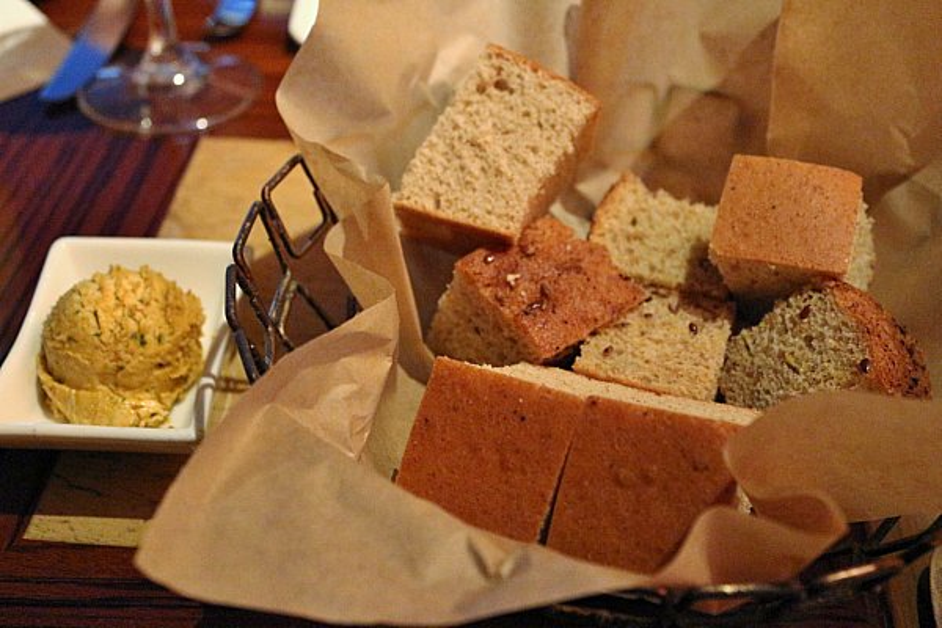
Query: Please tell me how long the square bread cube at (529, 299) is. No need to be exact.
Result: 60 millimetres
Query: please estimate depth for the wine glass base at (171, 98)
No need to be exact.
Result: 571 millimetres
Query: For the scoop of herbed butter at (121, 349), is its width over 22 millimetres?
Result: yep
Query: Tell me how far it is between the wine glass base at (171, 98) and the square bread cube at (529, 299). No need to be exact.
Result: 240 millimetres
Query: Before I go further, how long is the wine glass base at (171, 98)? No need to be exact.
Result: 76 millimetres
